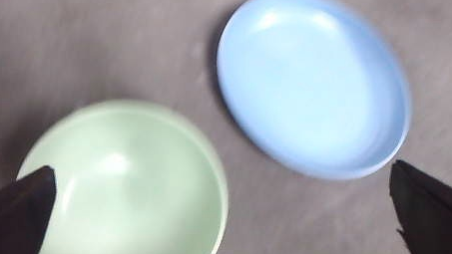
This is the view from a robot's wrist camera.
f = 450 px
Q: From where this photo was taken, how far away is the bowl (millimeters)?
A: 344 mm
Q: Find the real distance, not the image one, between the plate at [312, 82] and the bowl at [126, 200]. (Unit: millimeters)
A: 213 mm
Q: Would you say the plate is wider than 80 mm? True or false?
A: true
